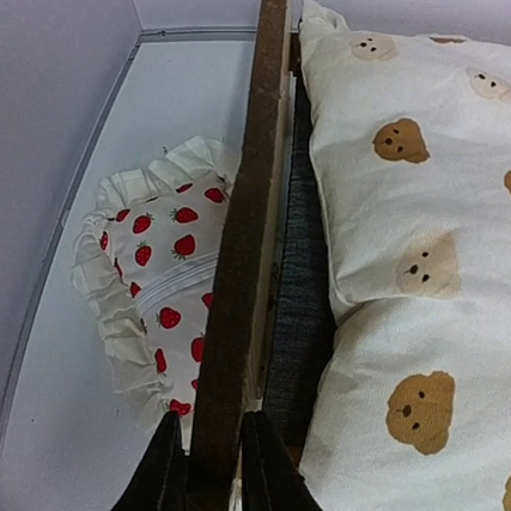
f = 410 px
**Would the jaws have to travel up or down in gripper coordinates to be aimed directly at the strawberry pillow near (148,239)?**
Down

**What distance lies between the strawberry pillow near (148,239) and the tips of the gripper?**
About 279 mm

